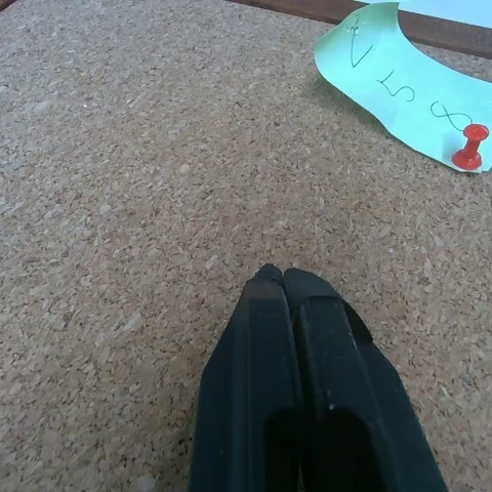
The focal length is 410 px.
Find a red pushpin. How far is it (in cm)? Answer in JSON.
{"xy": [474, 149], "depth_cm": 12.3}
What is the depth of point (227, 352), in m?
0.07
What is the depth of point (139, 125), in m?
0.14
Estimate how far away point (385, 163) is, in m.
0.13
